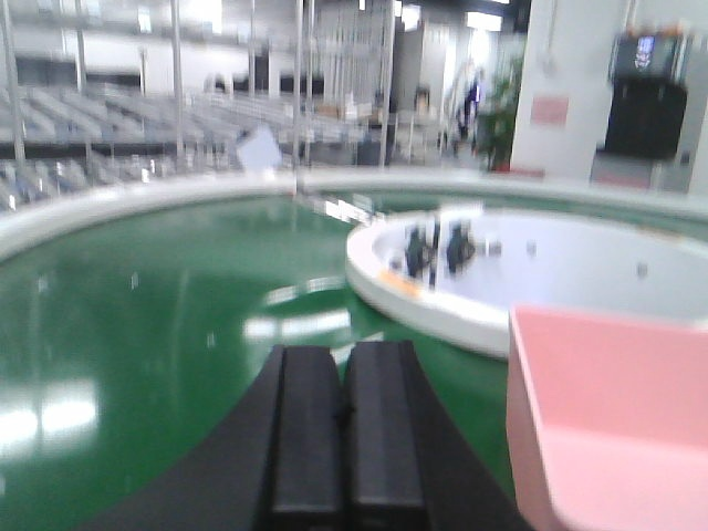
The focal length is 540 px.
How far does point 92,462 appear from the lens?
1.264 feet

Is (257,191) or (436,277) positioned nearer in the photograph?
(436,277)

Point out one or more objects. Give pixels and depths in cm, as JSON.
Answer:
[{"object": "pink bin", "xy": [620, 422], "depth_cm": 44.3}]

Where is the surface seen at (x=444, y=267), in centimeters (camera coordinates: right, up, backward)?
(19.7, -5.2, -105.8)

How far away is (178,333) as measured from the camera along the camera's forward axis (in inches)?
23.26

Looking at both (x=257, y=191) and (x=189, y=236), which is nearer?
(x=189, y=236)

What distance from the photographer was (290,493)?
0.081 meters

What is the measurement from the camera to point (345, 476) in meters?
0.084

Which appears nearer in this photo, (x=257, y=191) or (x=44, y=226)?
(x=44, y=226)

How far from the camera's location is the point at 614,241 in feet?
3.364

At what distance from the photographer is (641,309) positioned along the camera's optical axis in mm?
979

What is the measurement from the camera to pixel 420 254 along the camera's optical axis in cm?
98.6

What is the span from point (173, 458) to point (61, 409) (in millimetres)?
115

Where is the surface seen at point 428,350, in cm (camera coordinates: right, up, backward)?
(9.3, -11.8, -58.6)

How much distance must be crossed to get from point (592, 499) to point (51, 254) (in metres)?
0.758

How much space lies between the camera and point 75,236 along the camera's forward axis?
91.2cm

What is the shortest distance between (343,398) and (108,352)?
19.82 inches

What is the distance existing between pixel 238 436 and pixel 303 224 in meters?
1.002
